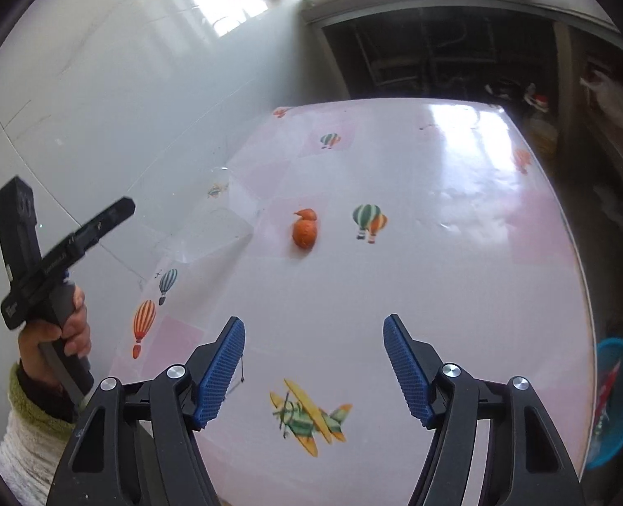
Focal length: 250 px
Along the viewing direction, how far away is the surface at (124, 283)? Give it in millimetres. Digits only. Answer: 380
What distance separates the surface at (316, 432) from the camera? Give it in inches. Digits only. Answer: 5.6
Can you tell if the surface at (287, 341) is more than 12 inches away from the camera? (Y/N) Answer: N
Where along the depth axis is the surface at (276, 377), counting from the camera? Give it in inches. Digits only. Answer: 7.1
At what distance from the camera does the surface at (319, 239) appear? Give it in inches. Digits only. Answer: 10.1
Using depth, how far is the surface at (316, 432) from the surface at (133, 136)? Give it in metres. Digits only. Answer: 0.535
